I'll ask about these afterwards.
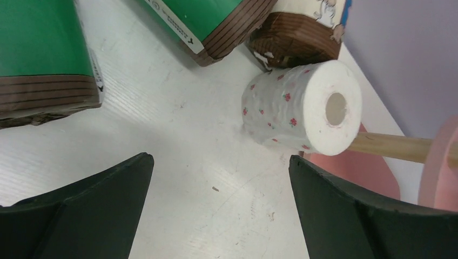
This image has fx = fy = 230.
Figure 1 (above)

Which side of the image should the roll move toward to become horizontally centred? left
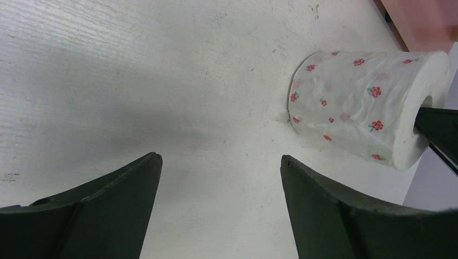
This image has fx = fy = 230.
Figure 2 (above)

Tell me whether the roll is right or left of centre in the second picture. right
